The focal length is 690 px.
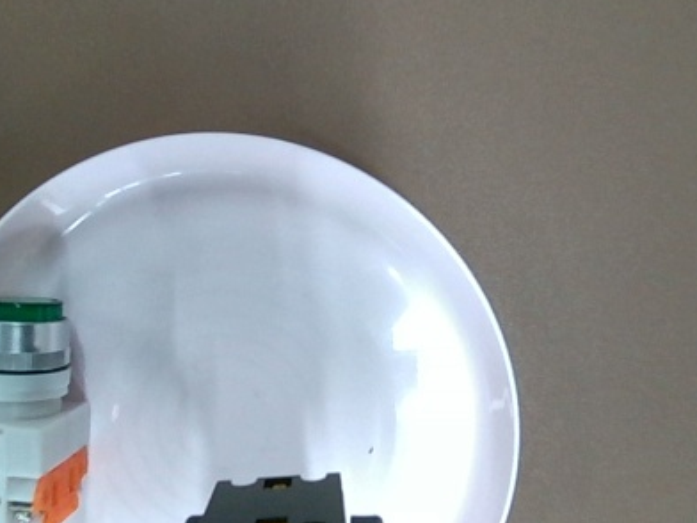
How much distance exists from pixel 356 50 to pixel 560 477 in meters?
0.155

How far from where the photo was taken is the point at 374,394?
0.222 metres

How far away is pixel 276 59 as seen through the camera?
221 mm

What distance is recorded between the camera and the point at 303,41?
0.221 meters

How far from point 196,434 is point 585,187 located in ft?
0.491

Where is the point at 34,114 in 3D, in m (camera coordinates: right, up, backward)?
(-0.101, 0.047, -0.220)

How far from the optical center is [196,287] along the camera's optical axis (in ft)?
0.720

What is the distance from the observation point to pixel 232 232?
218mm

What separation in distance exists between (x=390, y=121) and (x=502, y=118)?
36 mm

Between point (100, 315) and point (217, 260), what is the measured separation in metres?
0.042

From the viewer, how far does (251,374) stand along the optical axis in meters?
0.222

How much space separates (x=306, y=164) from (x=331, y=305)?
0.045 metres

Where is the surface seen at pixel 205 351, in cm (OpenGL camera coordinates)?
(-4.7, -2.9, -22.1)

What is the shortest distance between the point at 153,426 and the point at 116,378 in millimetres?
20

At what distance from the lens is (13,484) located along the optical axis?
188 millimetres

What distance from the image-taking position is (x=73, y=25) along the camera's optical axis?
21.9 cm

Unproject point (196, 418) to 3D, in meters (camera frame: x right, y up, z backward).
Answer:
(-0.050, -0.052, -0.222)

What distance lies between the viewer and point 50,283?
214 mm
